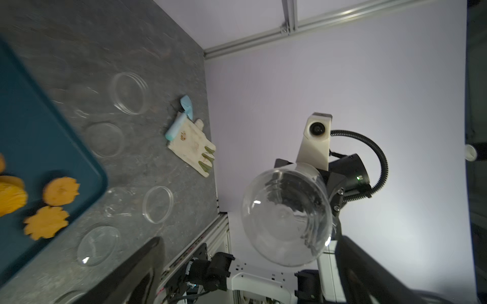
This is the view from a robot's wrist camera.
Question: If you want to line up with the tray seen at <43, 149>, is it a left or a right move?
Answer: It's left for the tray seen at <43, 149>.

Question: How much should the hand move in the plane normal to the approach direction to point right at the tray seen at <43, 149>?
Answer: The gripper should go 30.0 centimeters to the left and 2.5 centimeters down.

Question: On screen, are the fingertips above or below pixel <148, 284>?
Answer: The fingertips appear above pixel <148, 284> in the photo.

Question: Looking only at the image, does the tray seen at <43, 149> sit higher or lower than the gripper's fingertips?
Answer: The tray seen at <43, 149> is higher in the image.

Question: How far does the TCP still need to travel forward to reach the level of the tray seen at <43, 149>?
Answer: 16.4 centimeters from the fingertips.

